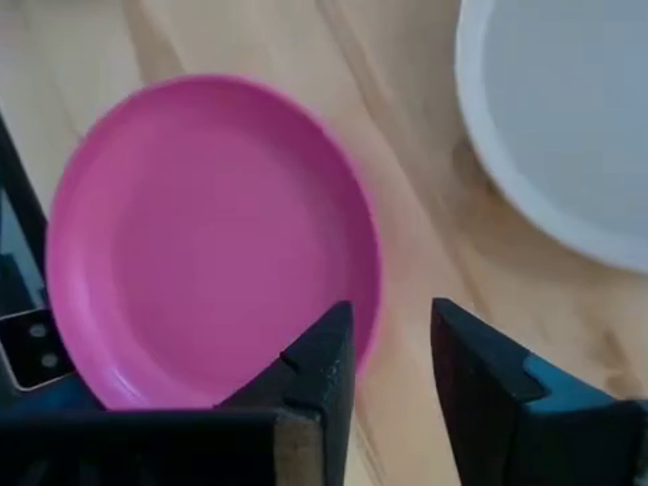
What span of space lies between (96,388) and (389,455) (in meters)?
0.167

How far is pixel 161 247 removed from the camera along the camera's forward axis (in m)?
0.266

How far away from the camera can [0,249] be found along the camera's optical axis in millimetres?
292

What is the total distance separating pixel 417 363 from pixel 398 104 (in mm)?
130

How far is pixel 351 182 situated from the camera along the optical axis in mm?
207

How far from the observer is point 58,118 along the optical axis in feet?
0.939

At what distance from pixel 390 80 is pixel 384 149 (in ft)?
0.111

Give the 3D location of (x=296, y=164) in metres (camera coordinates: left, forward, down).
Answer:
(0.014, 0.232, -0.041)

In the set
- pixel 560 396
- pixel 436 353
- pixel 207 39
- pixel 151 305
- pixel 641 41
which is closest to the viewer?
pixel 560 396

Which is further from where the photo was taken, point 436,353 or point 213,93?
point 213,93

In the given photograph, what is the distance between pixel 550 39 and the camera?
18.9cm

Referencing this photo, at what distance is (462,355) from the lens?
7.9 cm

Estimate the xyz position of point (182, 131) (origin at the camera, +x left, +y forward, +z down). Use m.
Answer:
(0.079, 0.253, -0.063)

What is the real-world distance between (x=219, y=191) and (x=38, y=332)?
13.1 cm

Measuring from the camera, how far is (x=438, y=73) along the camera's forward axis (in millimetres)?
208

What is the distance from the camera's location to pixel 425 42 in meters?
0.209

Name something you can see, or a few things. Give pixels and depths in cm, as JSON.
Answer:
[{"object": "beige plate", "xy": [628, 135], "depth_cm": 18.1}, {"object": "magenta plate", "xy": [211, 243], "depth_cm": 25.5}]

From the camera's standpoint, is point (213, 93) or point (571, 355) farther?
point (213, 93)
